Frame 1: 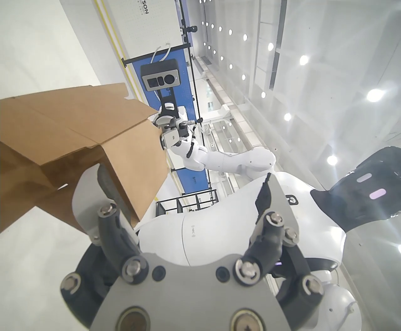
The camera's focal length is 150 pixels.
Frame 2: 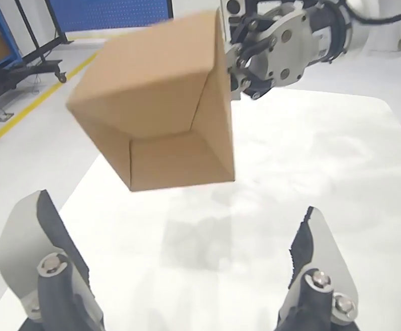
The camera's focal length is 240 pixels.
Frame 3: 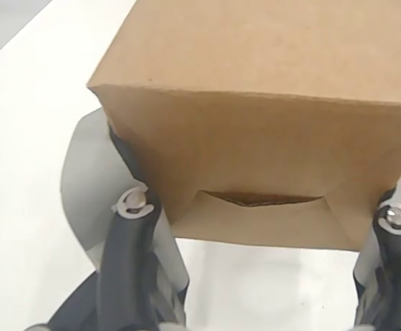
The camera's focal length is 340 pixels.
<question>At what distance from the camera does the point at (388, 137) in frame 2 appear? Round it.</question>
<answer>19 in from the camera.</answer>
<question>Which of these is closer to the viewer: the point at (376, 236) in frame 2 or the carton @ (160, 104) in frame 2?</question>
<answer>The carton @ (160, 104) in frame 2 is in front.</answer>
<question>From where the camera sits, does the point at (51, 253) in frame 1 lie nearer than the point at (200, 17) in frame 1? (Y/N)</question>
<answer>Y</answer>
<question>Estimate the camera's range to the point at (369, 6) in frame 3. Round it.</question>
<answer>Roughly 3 in from the viewpoint.</answer>
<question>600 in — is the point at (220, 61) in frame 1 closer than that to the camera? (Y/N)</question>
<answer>Y</answer>
